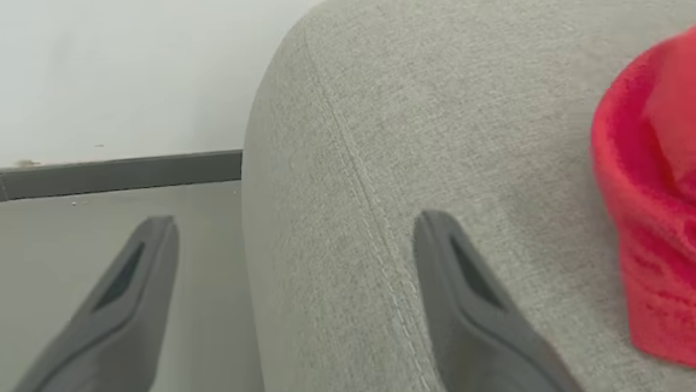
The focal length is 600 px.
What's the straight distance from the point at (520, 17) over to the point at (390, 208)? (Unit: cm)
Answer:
About 15.4 centimeters, straight-line.
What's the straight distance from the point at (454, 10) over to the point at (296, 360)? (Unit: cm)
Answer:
About 21.6 centimeters, straight-line.
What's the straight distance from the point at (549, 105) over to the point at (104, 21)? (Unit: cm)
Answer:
About 53.1 centimeters, straight-line.
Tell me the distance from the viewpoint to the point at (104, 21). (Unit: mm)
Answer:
I'd estimate 643 millimeters.
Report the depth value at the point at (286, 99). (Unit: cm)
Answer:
36.9 centimeters from the camera.
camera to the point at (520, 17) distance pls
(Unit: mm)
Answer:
Around 346 millimeters.
